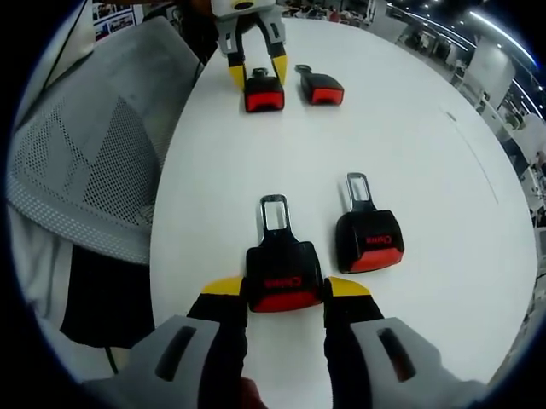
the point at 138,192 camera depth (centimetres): 17.1
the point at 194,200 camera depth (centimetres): 16.3
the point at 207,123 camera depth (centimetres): 21.7
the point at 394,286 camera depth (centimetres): 12.8
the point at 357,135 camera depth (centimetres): 21.4
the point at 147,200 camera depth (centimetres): 18.2
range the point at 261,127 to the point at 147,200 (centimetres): 17.1
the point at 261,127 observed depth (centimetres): 21.2
